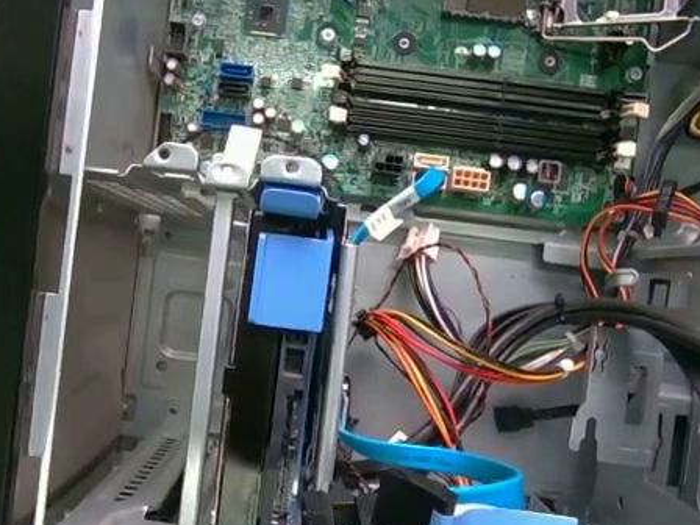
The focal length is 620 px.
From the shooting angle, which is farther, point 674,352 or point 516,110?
point 516,110

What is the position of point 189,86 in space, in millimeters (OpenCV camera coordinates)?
(-82, -90, 312)

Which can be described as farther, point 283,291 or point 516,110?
point 516,110

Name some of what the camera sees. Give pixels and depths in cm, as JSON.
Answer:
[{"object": "disk", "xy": [274, 427], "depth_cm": 17.8}]

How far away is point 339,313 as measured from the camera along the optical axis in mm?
185

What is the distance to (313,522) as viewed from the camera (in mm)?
132

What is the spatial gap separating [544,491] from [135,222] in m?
0.260

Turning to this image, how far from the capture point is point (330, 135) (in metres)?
0.316

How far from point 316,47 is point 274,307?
0.619 ft

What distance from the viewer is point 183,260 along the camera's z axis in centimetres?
32.6

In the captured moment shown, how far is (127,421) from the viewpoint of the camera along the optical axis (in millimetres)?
316

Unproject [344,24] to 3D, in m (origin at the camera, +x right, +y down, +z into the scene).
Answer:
(-0.003, -0.122, 0.319)

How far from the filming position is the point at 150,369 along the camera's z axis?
32.2 centimetres

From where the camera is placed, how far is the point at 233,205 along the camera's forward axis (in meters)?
0.178

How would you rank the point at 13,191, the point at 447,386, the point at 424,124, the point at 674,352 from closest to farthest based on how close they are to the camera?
1. the point at 13,191
2. the point at 674,352
3. the point at 447,386
4. the point at 424,124

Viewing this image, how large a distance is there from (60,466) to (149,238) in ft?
0.458

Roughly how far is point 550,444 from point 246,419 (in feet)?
0.714

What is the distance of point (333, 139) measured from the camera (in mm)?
316
